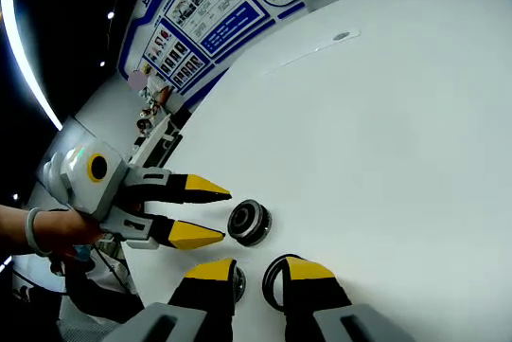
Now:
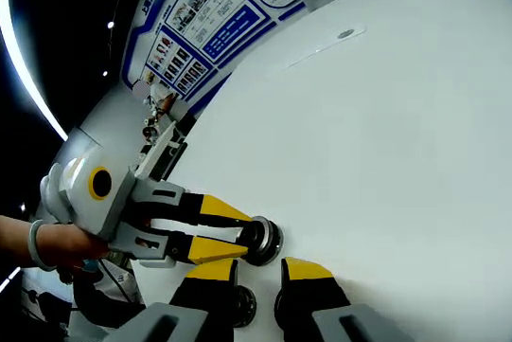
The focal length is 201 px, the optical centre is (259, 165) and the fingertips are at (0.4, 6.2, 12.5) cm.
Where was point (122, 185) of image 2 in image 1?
[116, 171]
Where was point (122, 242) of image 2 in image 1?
[112, 223]
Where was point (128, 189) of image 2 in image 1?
[120, 176]
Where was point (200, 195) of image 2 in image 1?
[184, 175]
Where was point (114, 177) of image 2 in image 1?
[109, 163]
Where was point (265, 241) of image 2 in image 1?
[254, 223]
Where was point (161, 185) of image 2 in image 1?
[151, 170]
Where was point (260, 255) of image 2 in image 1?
[248, 235]
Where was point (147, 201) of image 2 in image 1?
[138, 184]
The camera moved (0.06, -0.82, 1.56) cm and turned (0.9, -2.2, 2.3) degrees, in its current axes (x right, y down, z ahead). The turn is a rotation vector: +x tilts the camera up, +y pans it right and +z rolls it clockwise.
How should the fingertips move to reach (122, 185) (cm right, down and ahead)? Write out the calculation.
Same point in image 1: (116, 171)
Lens distortion: too large to triangulate
Depth ≈ 15.0 cm
Right of the camera ≈ -12.3 cm
Down from the camera ≈ 1.8 cm
From the fingertips = (right, down, depth) - fingertips = (-12.3, 1.8, 15.0) - (0.4, 6.2, 12.5) = (-12.7, -4.4, 2.5) cm
Would closing now pinch that exact spot? no
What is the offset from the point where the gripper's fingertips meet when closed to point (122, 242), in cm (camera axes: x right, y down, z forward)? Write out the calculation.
Same point in image 1: (112, 223)
Lens distortion: too large to triangulate
Depth ≈ 14.0 cm
Right of the camera ≈ -12.3 cm
Down from the camera ≈ 6.9 cm
From the fingertips = (right, down, depth) - fingertips = (-12.3, 6.9, 14.0) - (0.4, 6.2, 12.5) = (-12.7, 0.7, 1.5) cm
Would closing now pinch that exact spot? no
